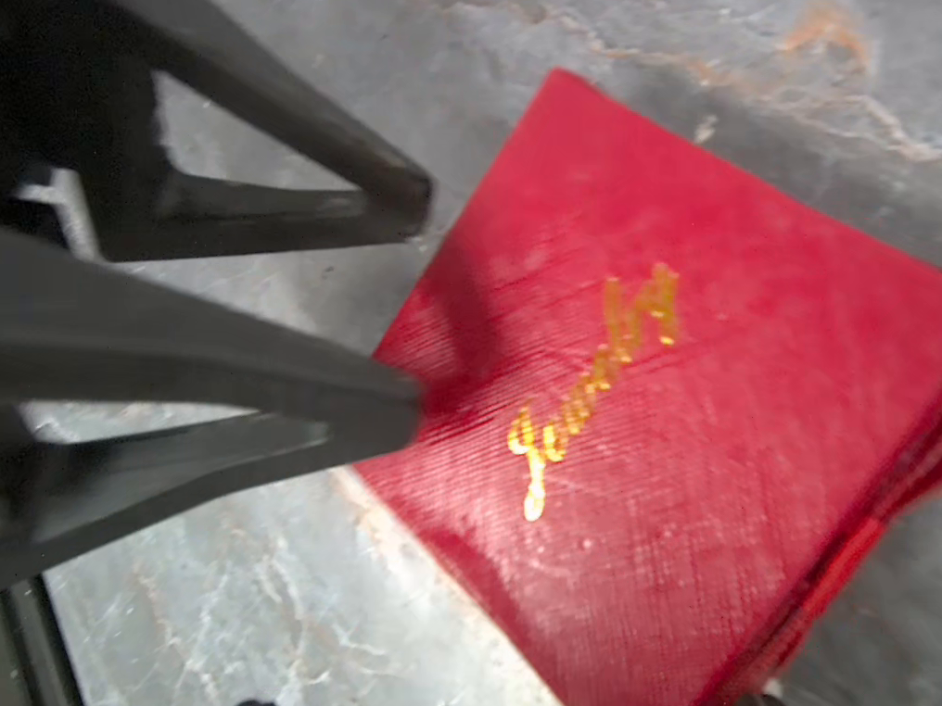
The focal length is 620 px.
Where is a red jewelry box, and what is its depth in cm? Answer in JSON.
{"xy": [705, 377], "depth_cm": 9.7}
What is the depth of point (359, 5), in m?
0.191
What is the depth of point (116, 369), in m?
0.075
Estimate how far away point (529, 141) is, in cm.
11.7
